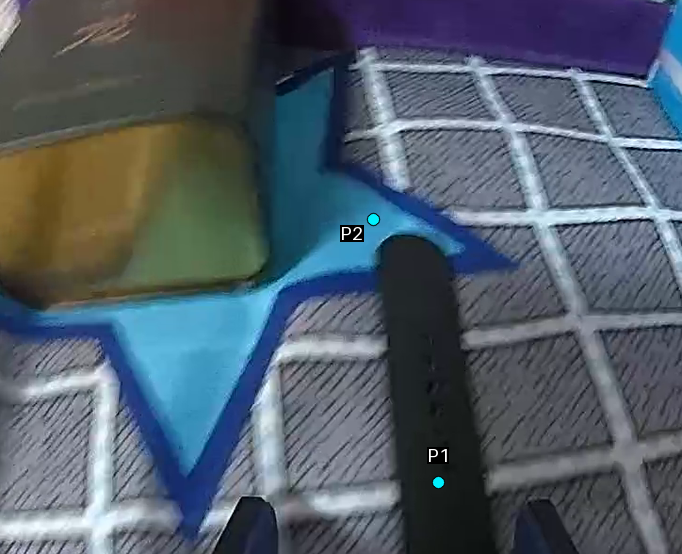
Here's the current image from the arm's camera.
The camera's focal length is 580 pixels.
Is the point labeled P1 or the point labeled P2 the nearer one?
point labeled P1
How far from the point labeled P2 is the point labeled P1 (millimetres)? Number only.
79
